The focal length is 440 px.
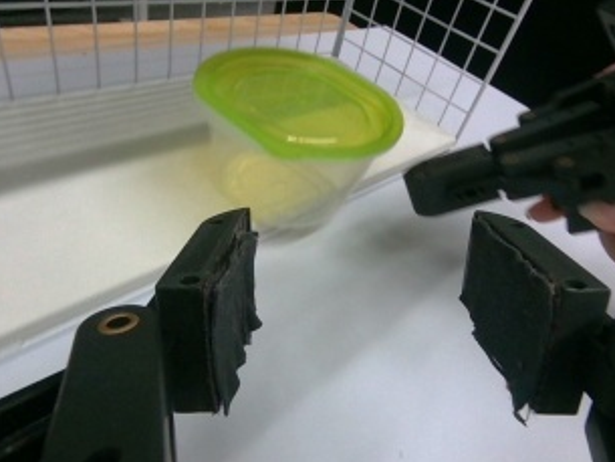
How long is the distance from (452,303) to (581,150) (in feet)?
0.374

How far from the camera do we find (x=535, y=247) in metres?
0.085

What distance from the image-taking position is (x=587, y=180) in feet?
0.552

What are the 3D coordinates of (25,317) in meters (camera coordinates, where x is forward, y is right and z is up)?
(0.173, -0.109, -0.034)

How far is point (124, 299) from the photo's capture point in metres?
0.200

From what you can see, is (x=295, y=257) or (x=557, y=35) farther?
(x=557, y=35)

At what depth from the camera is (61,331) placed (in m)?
0.185

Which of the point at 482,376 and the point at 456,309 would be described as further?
the point at 456,309

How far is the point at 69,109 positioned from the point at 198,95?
0.121 m

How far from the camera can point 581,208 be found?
179 mm

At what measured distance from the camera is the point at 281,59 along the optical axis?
248 mm

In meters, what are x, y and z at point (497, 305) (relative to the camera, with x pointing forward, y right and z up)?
(0.090, 0.040, -0.016)

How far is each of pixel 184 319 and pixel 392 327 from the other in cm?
17.1

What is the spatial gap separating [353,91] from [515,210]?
0.573 feet

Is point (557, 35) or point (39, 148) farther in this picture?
point (557, 35)

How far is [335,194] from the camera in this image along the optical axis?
227 millimetres

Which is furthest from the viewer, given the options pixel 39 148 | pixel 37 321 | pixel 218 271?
pixel 39 148

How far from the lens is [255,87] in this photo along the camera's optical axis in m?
0.231

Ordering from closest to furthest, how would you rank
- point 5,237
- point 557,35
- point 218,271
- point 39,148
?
point 218,271, point 5,237, point 39,148, point 557,35

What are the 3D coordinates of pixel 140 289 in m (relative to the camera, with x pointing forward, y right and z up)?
(0.204, -0.077, -0.027)

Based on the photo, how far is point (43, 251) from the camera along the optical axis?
0.195 m

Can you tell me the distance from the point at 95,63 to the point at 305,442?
11.04 inches

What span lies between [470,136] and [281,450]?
33.7cm
